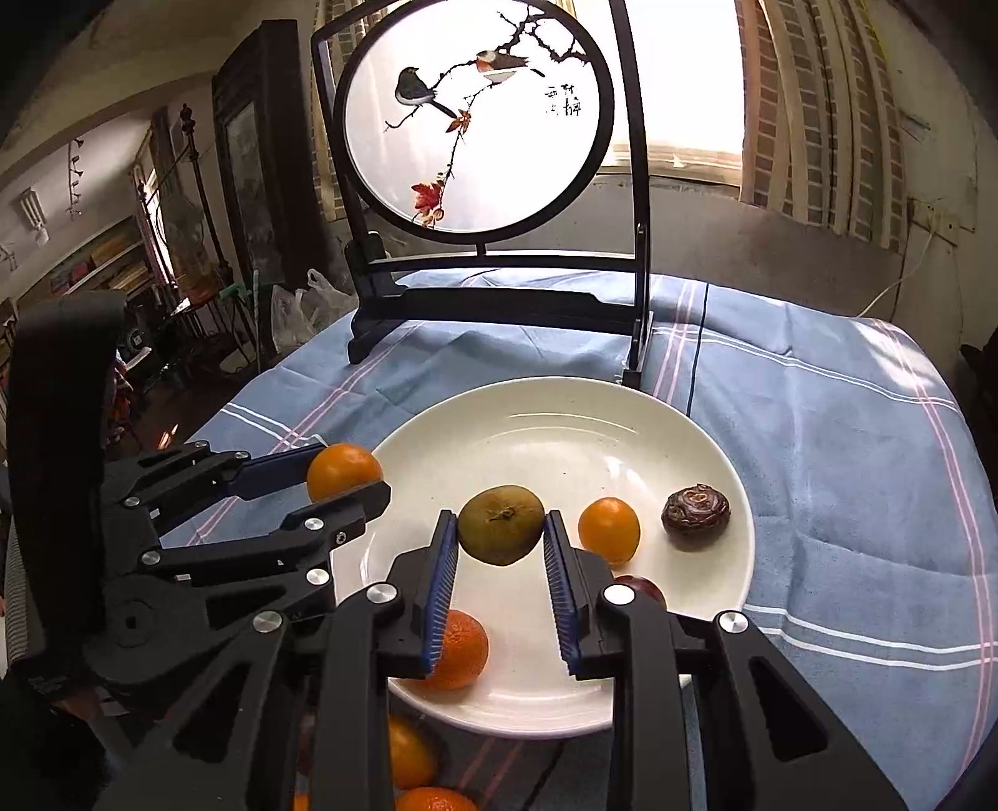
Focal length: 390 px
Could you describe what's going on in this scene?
Black grippers with blue pads are working over a pale round plate with several fruits on it, set on a table with a blue striped cloth. Behind the plate stands a round, dark-framed decorative screen showing birds on a branch. A bright window with patterned curtains is in the background, and a cluttered room is visible to the left.
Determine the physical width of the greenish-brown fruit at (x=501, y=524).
About 26 millimeters
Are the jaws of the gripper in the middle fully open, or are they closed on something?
Closed on something
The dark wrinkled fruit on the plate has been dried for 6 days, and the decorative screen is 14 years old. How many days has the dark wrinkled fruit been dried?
6 days
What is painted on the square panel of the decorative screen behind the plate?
The panel is round; it shows birds on a branch.
